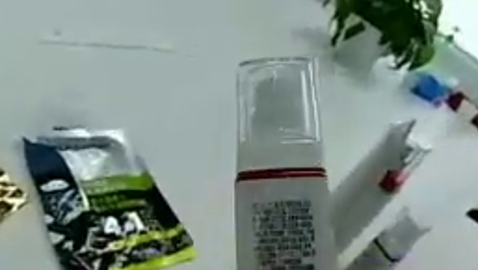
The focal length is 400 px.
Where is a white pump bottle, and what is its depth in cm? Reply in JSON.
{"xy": [285, 246], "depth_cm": 10.2}
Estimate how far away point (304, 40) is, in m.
1.086
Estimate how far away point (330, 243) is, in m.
0.104
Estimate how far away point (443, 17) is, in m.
2.406
